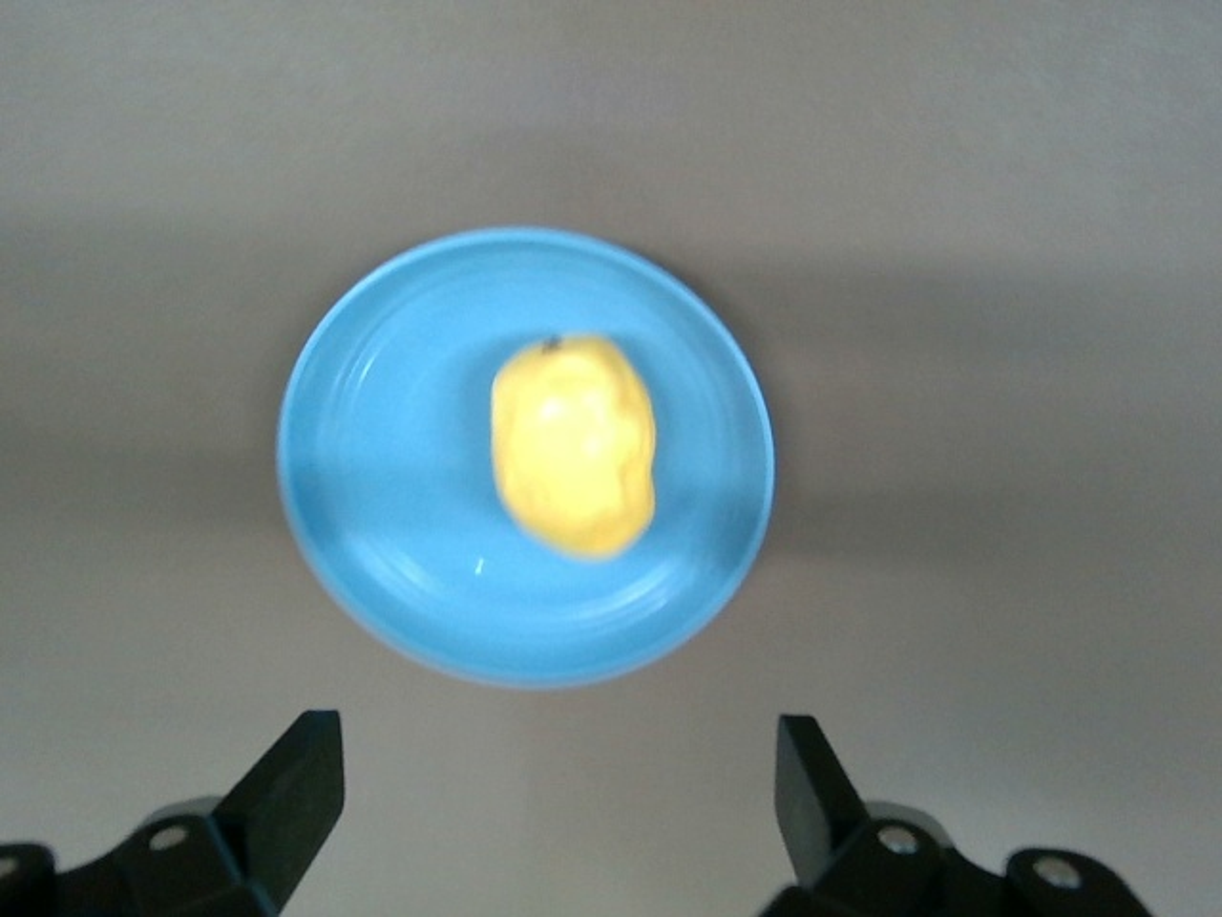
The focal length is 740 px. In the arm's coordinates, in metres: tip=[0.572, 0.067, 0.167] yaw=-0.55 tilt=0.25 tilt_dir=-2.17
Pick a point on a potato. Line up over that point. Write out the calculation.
Potato: at (575, 446)
Spot straight below the gripper: (586, 508)
Error right in the image ≈ -0.003 m
Error up in the image ≈ 0.025 m
Image right, in the arm's axes = (cos(yaw), sin(yaw)) = (cos(-0.55), sin(-0.55)) = (0.853, -0.523)
Image up, in the arm's axes = (-sin(yaw), cos(yaw)) = (0.523, 0.853)
Move = error right × image right + error up × image up = -0.003 × (0.853, -0.523) + 0.025 × (0.523, 0.853) = (0.011, 0.023) m
New position = tip + move = (0.572, 0.067) + (0.011, 0.023) = (0.583, 0.090) m
Distance to move = √(0.011² + 0.023²) = 0.025 m
Lined up to begin with (within 0.02 m)? 0.025 ≥ 0.02, so no
